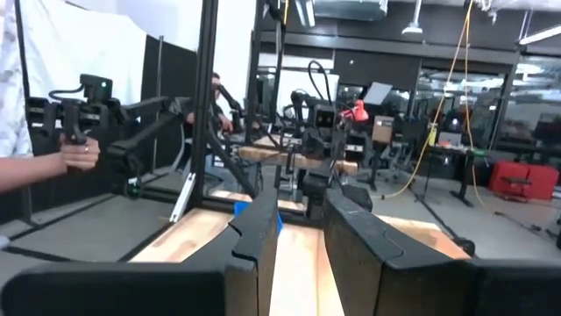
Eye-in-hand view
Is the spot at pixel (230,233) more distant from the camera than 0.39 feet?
no
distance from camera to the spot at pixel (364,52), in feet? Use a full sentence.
In camera coordinates, the spot at pixel (364,52) has a depth of 13.6 feet.
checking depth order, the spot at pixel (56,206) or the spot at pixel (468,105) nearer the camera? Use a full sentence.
Of the spot at pixel (56,206) and the spot at pixel (468,105), the lower depth value goes to the spot at pixel (56,206).
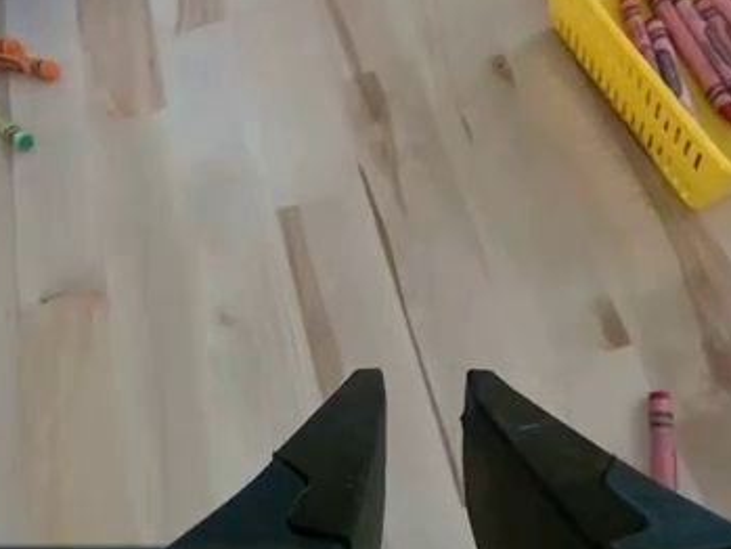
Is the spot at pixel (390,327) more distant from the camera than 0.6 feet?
yes
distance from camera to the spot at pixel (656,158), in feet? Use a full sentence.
In camera coordinates, the spot at pixel (656,158) has a depth of 1.0 feet.
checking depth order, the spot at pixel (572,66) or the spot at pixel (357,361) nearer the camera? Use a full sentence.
Of the spot at pixel (572,66) and the spot at pixel (357,361), the lower depth value goes to the spot at pixel (357,361).
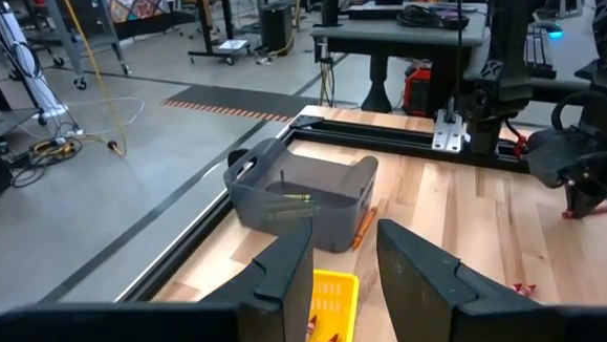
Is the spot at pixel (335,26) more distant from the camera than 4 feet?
no
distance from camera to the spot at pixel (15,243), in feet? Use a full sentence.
In camera coordinates, the spot at pixel (15,243) has a depth of 5.7 feet.
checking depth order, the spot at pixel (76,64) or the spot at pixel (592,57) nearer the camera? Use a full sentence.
Of the spot at pixel (76,64) and the spot at pixel (592,57), the lower depth value goes to the spot at pixel (592,57).
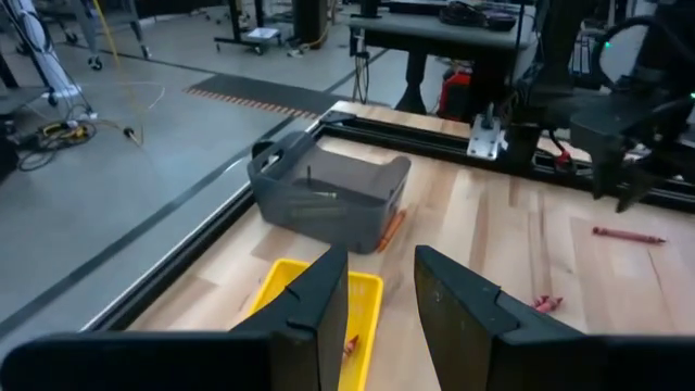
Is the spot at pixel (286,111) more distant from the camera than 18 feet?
no
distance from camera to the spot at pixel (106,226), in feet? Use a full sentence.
In camera coordinates, the spot at pixel (106,226) has a depth of 5.5 feet.
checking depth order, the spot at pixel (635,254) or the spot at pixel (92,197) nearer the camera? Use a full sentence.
Of the spot at pixel (635,254) and the spot at pixel (92,197), the lower depth value goes to the spot at pixel (635,254).
